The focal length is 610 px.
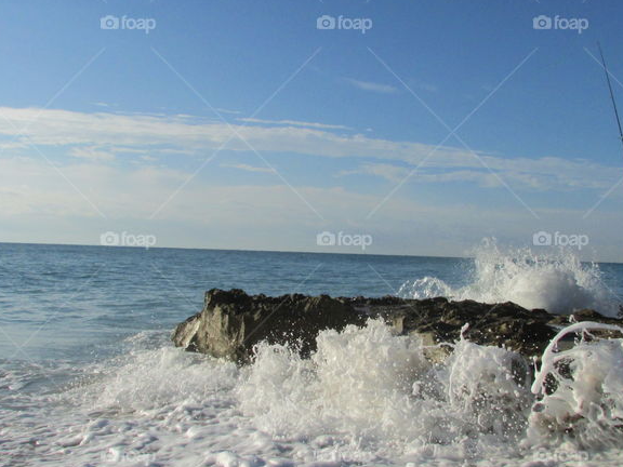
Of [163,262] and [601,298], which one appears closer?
[601,298]

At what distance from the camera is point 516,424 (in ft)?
18.4

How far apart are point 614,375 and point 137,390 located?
5544mm

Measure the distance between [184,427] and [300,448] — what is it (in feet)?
4.97

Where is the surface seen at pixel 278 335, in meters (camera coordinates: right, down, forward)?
(-0.50, 1.59, 9.30)

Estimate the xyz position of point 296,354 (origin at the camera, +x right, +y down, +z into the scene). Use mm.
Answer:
(-200, 1692, 8393)

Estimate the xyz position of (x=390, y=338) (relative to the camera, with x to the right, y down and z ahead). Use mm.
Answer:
(926, 1234, 6981)

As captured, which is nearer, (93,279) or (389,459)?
(389,459)

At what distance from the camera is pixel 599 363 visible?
5442 mm

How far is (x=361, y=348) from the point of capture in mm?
6936

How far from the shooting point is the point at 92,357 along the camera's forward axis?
10.8 m

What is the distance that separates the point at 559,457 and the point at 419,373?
1.92 metres

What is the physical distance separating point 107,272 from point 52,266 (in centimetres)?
721

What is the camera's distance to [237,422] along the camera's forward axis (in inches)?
256

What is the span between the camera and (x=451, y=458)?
200 inches

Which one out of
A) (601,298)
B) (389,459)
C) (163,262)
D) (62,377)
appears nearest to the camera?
(389,459)

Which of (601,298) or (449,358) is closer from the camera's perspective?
(449,358)

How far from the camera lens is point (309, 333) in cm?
918

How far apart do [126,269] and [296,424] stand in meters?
35.8

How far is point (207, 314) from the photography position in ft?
35.5

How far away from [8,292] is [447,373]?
64.0ft

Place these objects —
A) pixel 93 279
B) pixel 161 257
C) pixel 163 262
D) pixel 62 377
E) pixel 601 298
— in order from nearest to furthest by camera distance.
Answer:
1. pixel 62 377
2. pixel 601 298
3. pixel 93 279
4. pixel 163 262
5. pixel 161 257

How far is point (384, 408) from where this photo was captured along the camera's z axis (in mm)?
6193
